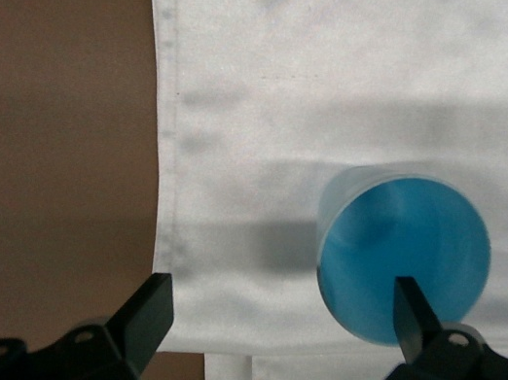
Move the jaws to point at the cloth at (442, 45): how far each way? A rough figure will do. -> Shift it 94 mm right and 121 mm up.
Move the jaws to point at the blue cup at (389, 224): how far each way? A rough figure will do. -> Shift it 62 mm right and 9 mm up.
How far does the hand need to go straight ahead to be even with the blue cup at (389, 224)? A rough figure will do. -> 76 mm from the fingertips.
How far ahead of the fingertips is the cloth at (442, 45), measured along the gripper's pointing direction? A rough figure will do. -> Approx. 80 mm.
